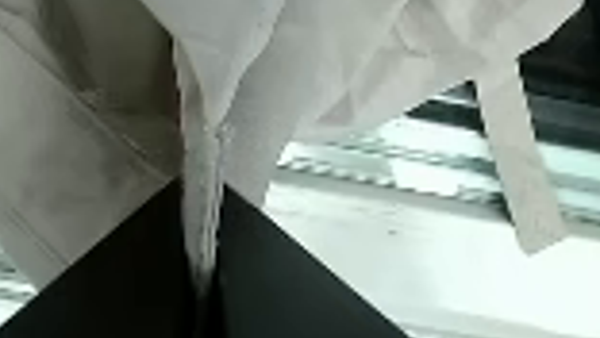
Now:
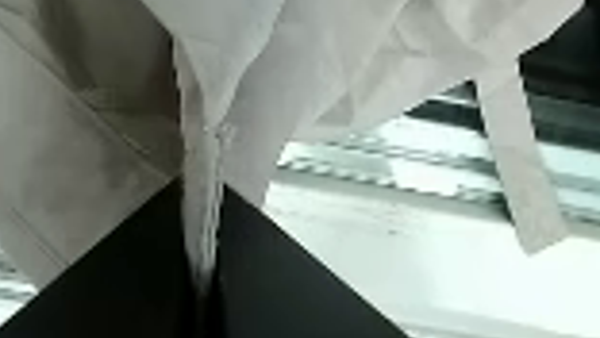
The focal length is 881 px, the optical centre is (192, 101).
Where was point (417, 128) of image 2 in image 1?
[416, 128]
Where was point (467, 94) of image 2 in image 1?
[467, 94]
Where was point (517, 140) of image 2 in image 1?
[517, 140]
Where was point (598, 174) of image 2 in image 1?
[597, 174]
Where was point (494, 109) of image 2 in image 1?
[494, 109]
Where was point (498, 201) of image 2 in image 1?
[497, 201]
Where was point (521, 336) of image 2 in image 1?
[520, 335]
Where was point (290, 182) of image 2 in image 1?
[290, 182]
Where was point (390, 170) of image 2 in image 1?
[389, 170]
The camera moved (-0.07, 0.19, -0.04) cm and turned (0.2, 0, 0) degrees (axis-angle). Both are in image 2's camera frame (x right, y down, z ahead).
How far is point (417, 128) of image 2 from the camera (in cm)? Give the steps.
Match in image 1: (416, 128)
Lens distortion: small
Corrected for the turn = (416, 128) rotated by (-0.2, 0, 0) degrees = (416, 131)
Parallax in y = 131 - 128 = 3 px, too small to triangulate
Depth ≈ 43.5 cm
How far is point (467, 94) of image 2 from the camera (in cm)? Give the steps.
Match in image 1: (467, 94)
Lens distortion: small
Corrected for the turn = (467, 94) rotated by (-0.2, 0, 0) degrees = (467, 97)
Parallax in y = 97 - 94 = 3 px, too small to triangulate
Depth ≈ 42.6 cm
